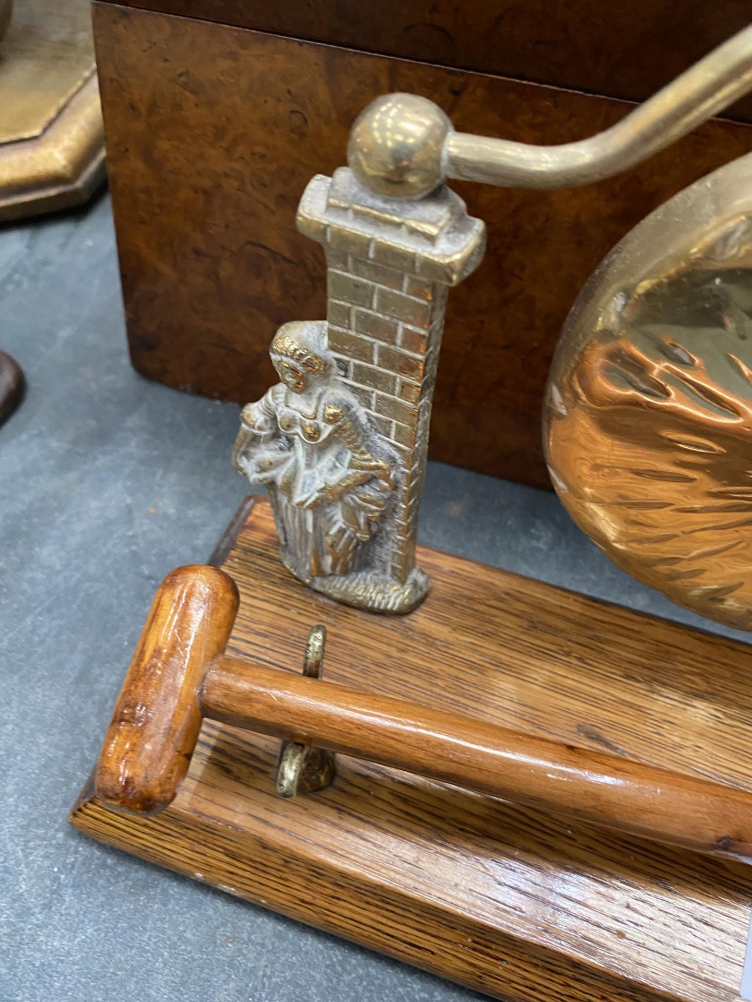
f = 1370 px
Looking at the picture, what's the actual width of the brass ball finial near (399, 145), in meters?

0.022 m

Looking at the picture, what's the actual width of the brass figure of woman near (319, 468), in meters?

0.035 m

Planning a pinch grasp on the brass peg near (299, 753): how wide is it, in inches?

0.5 in

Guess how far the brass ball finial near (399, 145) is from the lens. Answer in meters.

0.280 m

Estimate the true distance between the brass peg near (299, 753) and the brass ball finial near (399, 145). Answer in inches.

5.6 in

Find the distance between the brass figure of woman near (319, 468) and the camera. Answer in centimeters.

34.7 cm

